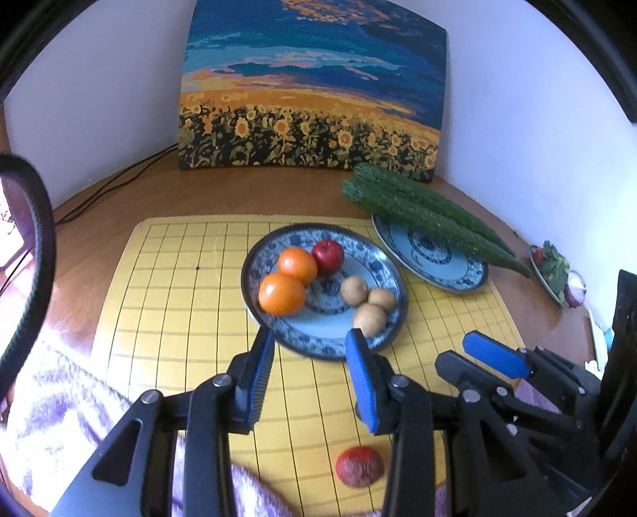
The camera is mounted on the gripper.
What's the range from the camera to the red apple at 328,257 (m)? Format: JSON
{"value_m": 0.207}
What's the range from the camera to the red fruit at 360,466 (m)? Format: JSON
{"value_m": 0.105}
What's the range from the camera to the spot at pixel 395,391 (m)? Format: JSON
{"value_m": 0.072}
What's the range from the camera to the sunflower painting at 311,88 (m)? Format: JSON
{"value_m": 0.311}
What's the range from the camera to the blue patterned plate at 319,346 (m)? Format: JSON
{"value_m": 0.175}
